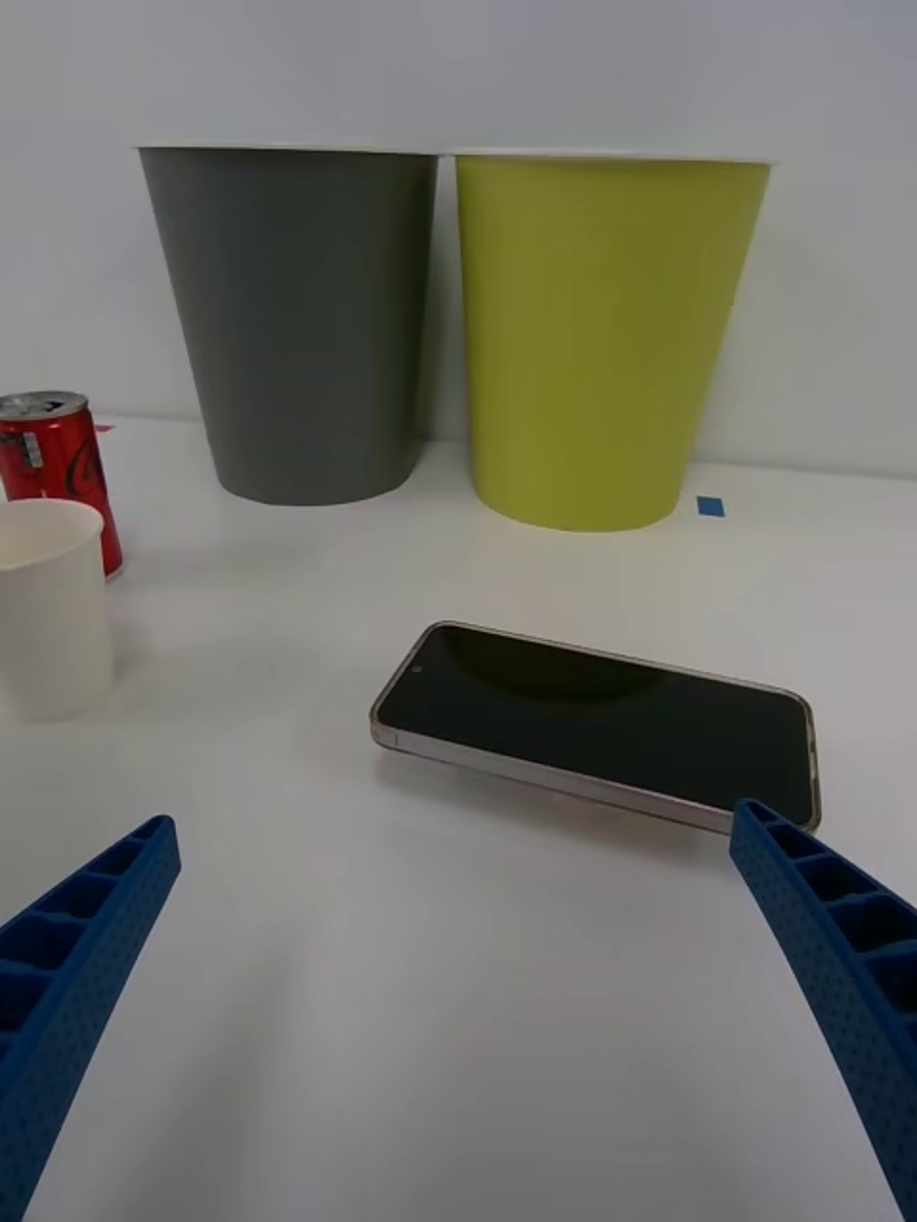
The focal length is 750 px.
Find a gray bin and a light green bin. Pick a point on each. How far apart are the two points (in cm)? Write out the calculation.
Gray bin: pixel (304, 323), depth ≈ 47.9 cm
Light green bin: pixel (604, 335), depth ≈ 44.9 cm
Offset across the image ≈ 18.7 cm
Depth offset = 47.9 - 44.9 = 3.0 cm
Total distance = √(offset across the image² + depth offset²) = √(18.7² + 3.0²) = 18.9 cm
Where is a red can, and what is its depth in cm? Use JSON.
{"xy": [56, 468], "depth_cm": 39.7}
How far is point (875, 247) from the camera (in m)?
0.553
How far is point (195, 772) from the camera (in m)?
0.310
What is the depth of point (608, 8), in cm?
50.6
